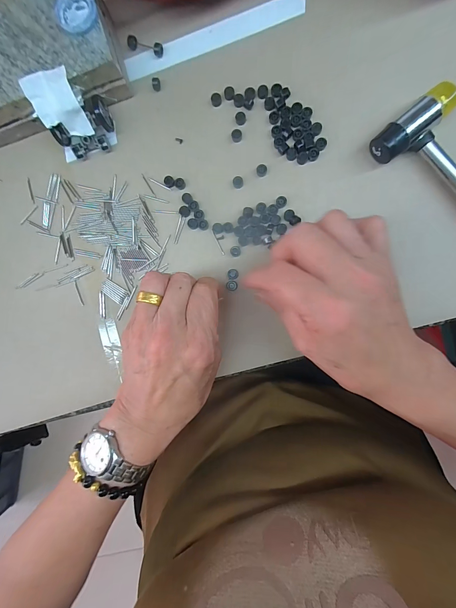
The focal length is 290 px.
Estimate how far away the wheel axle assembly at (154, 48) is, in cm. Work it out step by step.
Edge pixels: (126, 41), (163, 52)
True span ≈ 3.3 cm
Span in pixels = √((163 - 126)² + (52 - 41)²) = 39 px
Depth = focal length · true span / span in pixels = 290 · 3.3 / 39 = 24.5 cm
